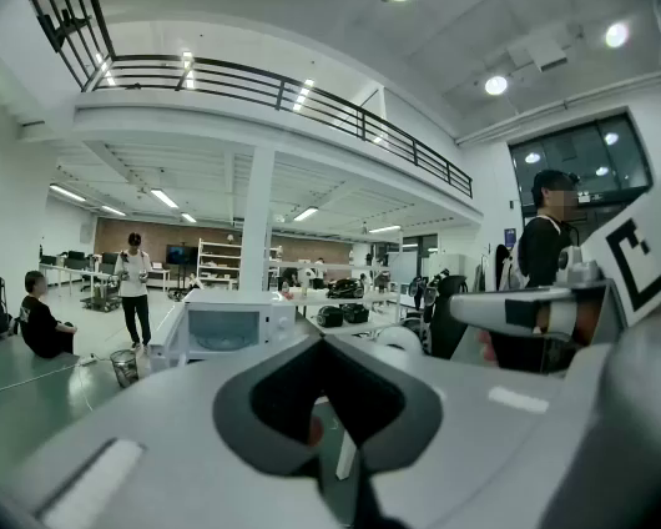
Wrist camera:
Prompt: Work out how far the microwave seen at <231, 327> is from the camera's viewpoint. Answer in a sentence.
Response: The range from the camera to the microwave seen at <231, 327> is 82.2 cm.

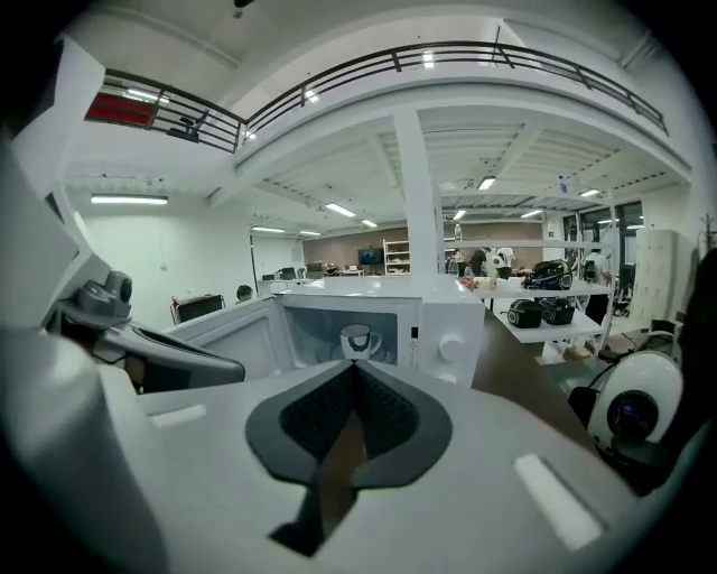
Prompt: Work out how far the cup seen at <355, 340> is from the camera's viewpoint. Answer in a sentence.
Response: The range from the camera to the cup seen at <355, 340> is 36.3 cm.

